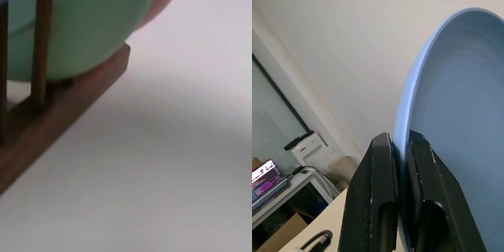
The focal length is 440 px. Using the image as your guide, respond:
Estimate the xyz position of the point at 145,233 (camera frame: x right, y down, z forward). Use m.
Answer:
(0.009, 0.052, 0.207)

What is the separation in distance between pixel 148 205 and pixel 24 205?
0.063m

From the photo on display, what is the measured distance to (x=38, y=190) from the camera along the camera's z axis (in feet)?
0.718

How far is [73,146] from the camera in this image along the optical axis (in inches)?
10.09

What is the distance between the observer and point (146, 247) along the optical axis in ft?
0.655

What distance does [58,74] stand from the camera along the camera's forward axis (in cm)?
25.4

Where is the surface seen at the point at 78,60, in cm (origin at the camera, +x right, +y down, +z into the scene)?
(-2.6, -3.6, 24.6)

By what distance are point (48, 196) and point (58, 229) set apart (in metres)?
0.023

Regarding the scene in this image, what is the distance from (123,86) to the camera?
1.072ft

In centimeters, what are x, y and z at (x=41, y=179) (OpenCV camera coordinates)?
(-4.5, 2.8, 22.7)

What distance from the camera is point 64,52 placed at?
0.787 ft

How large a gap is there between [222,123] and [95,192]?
0.399 feet

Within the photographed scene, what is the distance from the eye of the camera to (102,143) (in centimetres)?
26.4

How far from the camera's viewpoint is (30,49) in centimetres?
23.9

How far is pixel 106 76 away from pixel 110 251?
14.9cm

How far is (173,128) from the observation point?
0.953 feet

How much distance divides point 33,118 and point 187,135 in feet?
0.336
